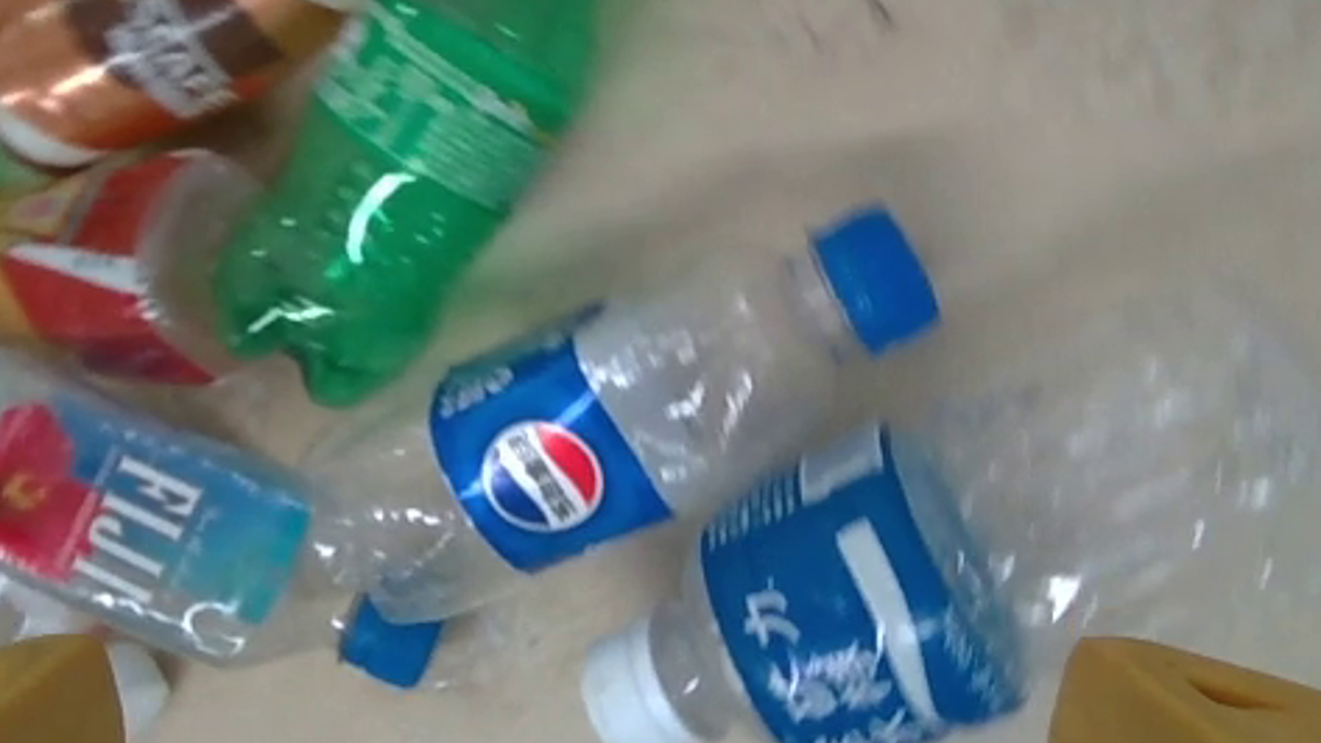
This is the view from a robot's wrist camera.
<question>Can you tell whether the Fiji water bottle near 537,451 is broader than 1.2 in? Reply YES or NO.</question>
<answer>YES.</answer>
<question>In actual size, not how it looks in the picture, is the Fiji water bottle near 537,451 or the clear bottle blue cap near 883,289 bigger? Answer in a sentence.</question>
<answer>my pick is the Fiji water bottle</answer>
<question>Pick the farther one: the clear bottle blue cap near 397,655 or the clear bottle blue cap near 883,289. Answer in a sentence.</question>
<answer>The clear bottle blue cap near 397,655 is farther.</answer>
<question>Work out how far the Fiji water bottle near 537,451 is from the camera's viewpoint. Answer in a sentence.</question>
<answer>The depth is 9.6 in.</answer>
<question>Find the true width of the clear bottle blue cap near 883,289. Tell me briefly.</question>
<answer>Roughly 0.8 in.</answer>
